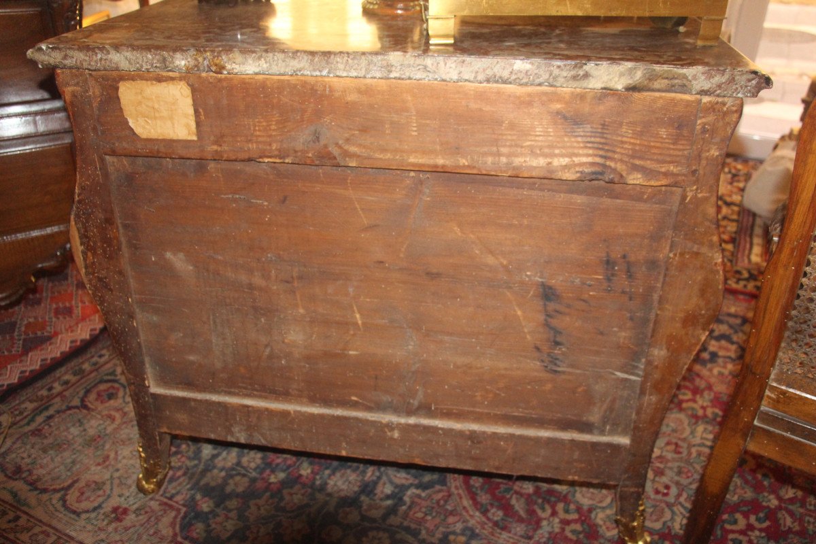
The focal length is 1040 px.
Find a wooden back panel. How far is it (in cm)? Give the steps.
Position in the image: (398, 287)
Edges: (129, 264), (651, 312)
Apparent size = √((651 - 129)² + (312 - 264)²) = 524 px
Actual size ≈ 76.0 cm
Depth = focal length · actual size / apparent size = 1040 · 76.0 / 524 = 150.8 cm
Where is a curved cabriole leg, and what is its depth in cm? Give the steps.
Position in the image: (111, 275)
Edges: (66, 70), (154, 491)
Apparent size = √((154 - 66)² + (491 - 70)²) = 430 px
Actual size ≈ 64.8 cm
Depth = focal length · actual size / apparent size = 1040 · 64.8 / 430 = 156.7 cm
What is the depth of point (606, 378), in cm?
152.6
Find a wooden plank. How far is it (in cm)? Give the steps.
Position in the image: (421, 126)
Edges: (99, 113), (691, 138)
Apparent size = √((691 - 99)² + (138 - 113)²) = 593 px
Actual size ≈ 78.4 cm
Depth = focal length · actual size / apparent size = 1040 · 78.4 / 593 = 137.5 cm
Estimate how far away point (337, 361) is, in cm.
158.7
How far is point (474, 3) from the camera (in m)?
1.409
